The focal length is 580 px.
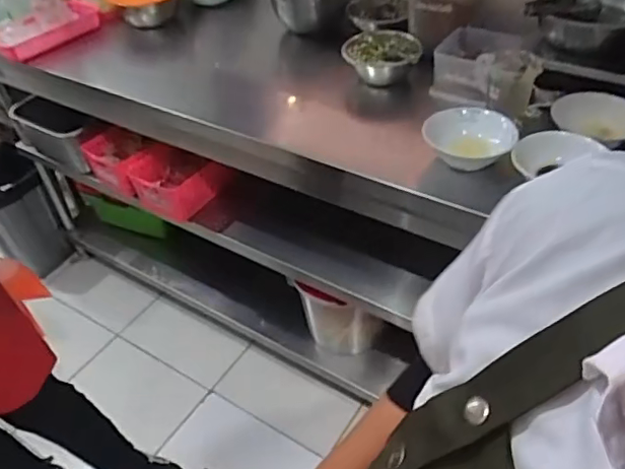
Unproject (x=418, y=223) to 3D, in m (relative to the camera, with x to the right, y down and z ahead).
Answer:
(0.191, -0.019, 1.043)

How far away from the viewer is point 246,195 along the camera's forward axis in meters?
1.514

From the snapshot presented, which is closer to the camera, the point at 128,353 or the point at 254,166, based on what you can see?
the point at 254,166

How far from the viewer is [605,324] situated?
234 millimetres

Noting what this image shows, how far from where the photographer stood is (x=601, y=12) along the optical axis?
3.550ft

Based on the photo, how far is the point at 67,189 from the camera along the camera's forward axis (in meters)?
2.136

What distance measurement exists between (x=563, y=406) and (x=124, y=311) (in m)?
1.854

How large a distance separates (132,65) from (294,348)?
88.9 centimetres

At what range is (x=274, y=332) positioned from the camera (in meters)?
1.572

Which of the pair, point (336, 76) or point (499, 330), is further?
point (336, 76)

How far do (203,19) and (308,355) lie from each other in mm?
979

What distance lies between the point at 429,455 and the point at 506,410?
0.048 meters

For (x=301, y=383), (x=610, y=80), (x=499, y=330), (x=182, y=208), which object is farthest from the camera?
(x=301, y=383)

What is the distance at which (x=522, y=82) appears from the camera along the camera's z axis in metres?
1.017

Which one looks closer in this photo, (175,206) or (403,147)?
(403,147)

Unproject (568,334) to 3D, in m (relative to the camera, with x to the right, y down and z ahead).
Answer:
(0.108, 0.042, 0.245)

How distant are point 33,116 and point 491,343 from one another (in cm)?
161.4

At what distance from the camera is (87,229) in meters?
1.972

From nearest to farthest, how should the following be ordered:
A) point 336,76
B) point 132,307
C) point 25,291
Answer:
point 25,291 → point 336,76 → point 132,307

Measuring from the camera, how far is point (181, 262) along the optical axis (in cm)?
184.3

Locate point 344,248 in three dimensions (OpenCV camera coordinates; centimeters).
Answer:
(7.5, 3.2, 135.6)

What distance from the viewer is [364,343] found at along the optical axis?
1.500 meters

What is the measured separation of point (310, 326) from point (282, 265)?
0.760 feet
